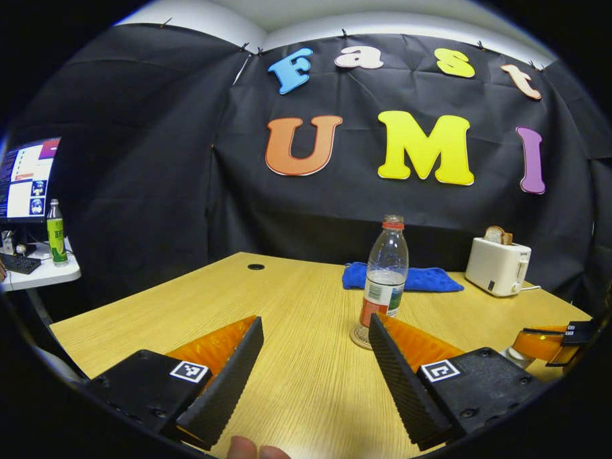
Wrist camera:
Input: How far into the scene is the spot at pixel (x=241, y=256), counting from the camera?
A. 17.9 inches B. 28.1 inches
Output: B
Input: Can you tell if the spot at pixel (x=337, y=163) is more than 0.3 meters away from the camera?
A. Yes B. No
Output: A
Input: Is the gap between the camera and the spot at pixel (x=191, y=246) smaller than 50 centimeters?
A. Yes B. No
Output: B
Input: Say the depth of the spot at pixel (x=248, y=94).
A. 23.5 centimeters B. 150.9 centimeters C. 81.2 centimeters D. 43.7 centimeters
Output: C
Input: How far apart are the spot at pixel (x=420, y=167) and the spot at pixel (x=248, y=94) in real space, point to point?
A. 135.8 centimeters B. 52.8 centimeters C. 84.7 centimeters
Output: C
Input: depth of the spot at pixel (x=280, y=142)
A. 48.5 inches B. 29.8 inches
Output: B
